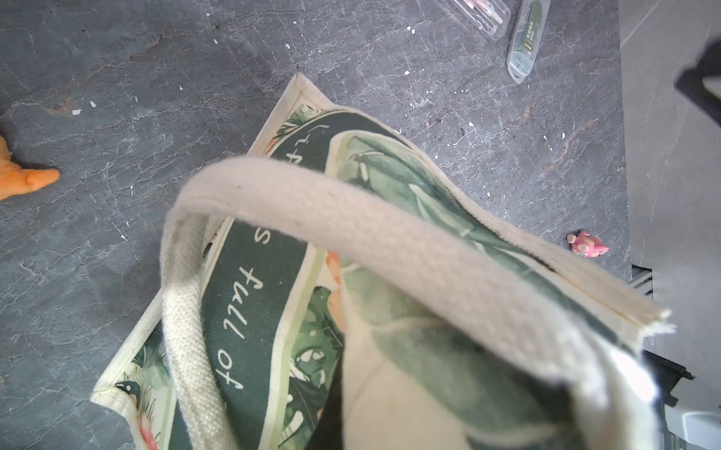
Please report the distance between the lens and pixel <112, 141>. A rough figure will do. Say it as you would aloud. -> Two hundred thirty-six millimetres
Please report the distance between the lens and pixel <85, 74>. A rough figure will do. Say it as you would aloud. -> Two hundred twenty-six millimetres
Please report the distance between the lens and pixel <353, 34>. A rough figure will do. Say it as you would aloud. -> Three hundred five millimetres
